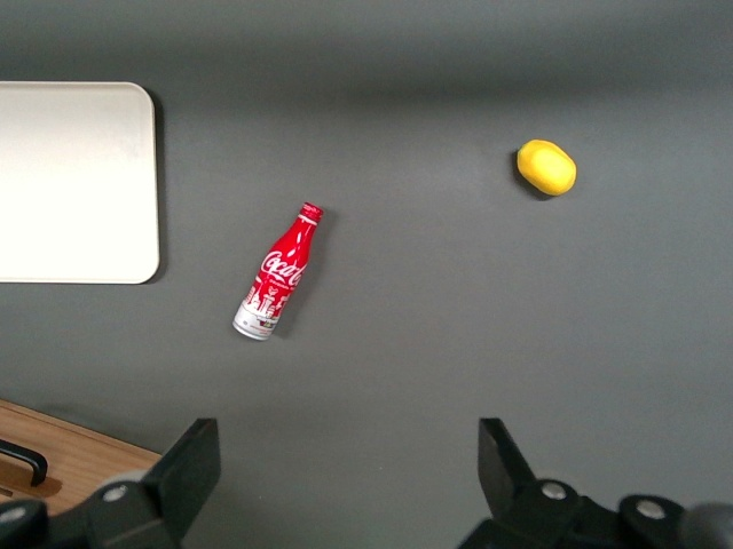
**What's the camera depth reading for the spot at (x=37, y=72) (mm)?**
577 mm

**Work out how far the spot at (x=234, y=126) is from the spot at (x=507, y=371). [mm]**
500 mm

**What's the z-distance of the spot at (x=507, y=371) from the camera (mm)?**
615 mm

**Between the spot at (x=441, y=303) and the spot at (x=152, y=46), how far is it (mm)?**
513 mm

